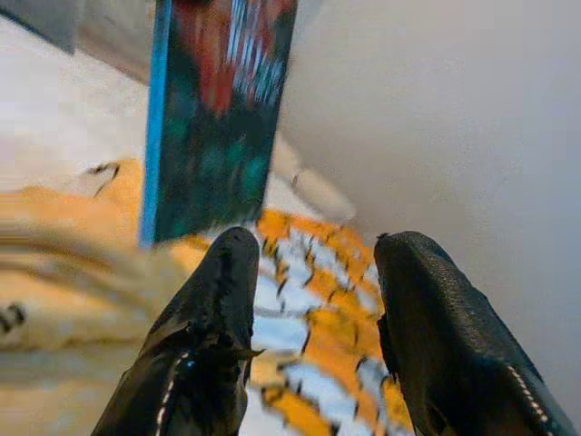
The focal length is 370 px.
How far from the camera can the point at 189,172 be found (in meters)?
0.228

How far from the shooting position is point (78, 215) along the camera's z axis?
11.26 inches

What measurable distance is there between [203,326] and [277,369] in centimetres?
39.4

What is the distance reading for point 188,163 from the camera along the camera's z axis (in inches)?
8.87

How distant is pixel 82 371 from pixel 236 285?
10.51 inches

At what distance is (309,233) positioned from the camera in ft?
3.229

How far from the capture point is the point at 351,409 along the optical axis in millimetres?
446

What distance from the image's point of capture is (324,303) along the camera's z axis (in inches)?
26.07

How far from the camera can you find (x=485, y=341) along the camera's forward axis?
58 millimetres

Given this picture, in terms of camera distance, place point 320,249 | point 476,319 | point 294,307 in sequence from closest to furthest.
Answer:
point 476,319
point 294,307
point 320,249

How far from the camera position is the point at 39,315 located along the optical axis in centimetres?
25.1

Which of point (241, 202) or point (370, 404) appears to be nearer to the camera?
point (241, 202)

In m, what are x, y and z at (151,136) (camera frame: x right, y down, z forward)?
(-0.074, -0.042, 0.199)

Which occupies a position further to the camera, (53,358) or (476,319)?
(53,358)

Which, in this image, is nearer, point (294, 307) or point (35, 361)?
point (35, 361)

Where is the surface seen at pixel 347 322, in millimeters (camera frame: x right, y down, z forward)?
(104, 190, 651)

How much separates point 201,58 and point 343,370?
0.447 meters

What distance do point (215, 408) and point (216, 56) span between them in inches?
8.35

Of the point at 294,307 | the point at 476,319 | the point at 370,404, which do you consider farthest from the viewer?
the point at 294,307

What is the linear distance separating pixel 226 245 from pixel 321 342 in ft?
1.588

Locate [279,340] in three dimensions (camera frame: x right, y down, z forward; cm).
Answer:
(-1.2, 16.2, 47.4)

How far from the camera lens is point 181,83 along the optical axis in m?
0.205

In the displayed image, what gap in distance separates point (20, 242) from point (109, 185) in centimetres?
18.9
